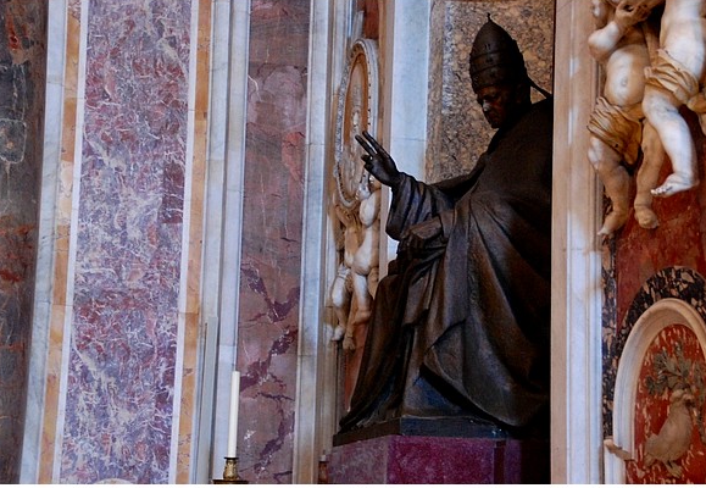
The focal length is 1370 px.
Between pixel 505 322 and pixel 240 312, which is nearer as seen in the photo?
pixel 505 322

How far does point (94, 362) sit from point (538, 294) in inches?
202

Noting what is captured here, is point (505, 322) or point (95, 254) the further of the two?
point (95, 254)

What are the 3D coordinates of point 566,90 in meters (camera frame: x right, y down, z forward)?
(0.84, -0.60, 5.40)

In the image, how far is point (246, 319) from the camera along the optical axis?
10.2 meters

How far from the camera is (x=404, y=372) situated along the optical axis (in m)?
5.91

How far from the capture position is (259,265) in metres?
10.2

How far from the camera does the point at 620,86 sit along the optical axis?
4.80 metres

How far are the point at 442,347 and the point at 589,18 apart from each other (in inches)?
58.8

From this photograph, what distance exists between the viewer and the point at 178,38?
10675 mm

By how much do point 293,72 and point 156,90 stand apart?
106 cm

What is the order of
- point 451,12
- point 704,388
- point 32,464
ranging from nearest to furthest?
point 704,388 → point 451,12 → point 32,464

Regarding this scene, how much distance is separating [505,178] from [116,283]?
15.6ft

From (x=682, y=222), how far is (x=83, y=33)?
692cm

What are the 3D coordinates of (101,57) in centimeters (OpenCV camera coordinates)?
(-192, -142, 1052)

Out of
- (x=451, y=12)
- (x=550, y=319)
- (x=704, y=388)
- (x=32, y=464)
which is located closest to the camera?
(x=704, y=388)

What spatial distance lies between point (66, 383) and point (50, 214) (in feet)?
4.13

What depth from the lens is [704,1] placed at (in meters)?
4.32

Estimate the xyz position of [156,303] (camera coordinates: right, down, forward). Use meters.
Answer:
(-1.46, 0.44, 10.20)

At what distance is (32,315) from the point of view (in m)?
10.0

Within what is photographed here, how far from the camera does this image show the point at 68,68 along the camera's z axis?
34.2 feet

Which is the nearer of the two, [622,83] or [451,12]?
[622,83]

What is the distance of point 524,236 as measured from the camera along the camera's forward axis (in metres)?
5.79
